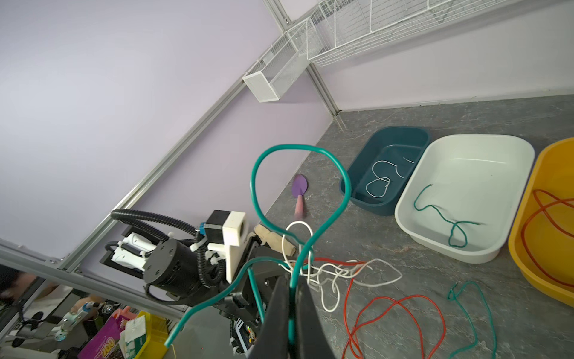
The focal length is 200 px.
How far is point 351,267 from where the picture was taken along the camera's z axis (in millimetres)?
475

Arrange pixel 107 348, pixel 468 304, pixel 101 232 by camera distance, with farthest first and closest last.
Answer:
pixel 107 348 > pixel 101 232 > pixel 468 304

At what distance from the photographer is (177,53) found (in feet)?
2.04

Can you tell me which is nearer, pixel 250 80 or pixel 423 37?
pixel 423 37

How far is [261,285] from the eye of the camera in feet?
0.87

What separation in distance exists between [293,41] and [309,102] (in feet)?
0.78

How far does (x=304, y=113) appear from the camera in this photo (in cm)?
91.8

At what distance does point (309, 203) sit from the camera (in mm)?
696

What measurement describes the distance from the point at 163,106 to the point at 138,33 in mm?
188

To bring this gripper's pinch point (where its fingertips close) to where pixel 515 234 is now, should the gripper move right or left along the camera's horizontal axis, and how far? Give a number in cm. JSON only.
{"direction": "right", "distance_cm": 32.7}

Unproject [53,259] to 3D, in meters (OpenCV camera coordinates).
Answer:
(-0.623, 0.215, 0.529)

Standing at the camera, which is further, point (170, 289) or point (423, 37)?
point (423, 37)

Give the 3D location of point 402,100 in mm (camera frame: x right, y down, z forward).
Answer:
(405, -244, 726)

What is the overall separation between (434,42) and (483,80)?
0.16 meters

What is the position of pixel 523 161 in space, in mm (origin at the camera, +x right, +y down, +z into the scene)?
(422, -19, 363)

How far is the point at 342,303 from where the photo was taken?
0.44m

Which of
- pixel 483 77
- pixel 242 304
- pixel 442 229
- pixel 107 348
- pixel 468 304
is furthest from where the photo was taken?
pixel 107 348

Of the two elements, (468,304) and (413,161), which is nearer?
(468,304)

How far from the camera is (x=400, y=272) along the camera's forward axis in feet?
1.34

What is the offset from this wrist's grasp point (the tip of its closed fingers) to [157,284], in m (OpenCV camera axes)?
(-0.170, 0.083, 0.163)

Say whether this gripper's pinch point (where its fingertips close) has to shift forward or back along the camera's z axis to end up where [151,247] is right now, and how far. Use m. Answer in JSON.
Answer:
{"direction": "forward", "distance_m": 0.231}

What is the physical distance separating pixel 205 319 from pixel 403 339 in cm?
58.9

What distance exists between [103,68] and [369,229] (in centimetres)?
80.2

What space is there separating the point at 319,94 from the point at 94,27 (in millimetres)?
771

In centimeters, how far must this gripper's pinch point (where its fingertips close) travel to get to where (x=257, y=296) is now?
18.6

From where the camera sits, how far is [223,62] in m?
0.70

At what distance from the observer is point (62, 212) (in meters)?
0.53
